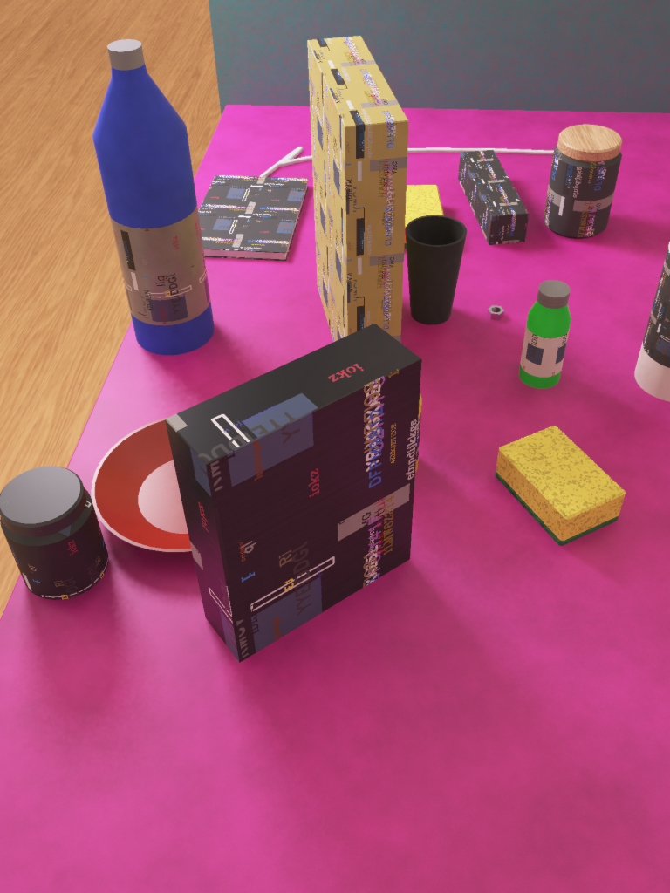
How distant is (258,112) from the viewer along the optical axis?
1.42 m

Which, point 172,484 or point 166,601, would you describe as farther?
point 172,484

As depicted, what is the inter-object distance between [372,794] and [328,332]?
1.741 feet

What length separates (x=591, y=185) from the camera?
3.513ft

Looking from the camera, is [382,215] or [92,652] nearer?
[92,652]

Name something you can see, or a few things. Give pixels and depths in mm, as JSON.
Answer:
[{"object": "nut", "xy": [495, 312], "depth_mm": 1002}, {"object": "box", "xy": [357, 187], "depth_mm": 761}]

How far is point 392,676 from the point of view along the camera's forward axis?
0.68 m

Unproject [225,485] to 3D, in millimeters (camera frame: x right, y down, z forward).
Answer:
(-69, 24, 561)

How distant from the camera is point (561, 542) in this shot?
0.76 m

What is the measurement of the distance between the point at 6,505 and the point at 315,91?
484mm

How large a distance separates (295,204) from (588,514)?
0.63m

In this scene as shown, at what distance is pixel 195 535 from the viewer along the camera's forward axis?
2.075 feet

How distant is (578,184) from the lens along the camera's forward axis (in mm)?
1073

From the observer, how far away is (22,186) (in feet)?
10.21

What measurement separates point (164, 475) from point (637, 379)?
0.49m

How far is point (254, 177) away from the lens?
4.067 feet

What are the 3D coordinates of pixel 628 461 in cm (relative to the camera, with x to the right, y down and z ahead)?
(27.6, 1.4, 83.9)

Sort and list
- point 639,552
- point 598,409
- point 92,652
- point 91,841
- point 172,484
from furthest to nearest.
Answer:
point 598,409 > point 172,484 > point 639,552 > point 92,652 > point 91,841
